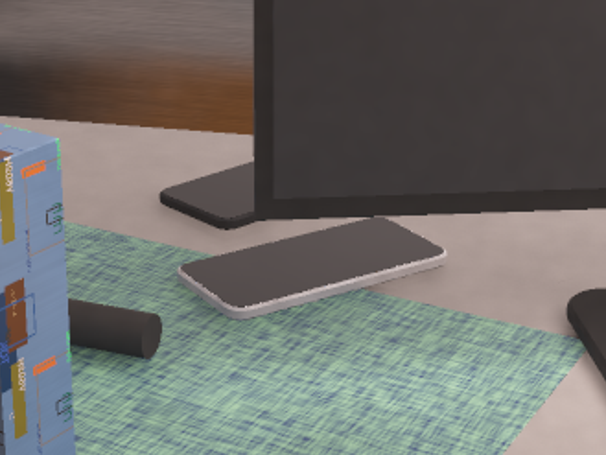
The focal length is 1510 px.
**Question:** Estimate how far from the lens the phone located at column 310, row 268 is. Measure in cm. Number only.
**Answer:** 91.3

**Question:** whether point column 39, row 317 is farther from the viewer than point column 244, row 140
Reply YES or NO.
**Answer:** NO

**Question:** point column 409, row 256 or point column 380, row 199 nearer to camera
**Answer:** point column 380, row 199

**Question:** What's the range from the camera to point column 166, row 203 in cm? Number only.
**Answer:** 102.5

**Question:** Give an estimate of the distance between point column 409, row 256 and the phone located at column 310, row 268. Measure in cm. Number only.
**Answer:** 6.4

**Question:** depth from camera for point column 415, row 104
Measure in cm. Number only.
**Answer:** 73.7

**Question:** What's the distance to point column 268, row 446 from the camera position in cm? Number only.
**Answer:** 73.7

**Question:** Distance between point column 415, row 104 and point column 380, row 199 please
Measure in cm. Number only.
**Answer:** 5.3

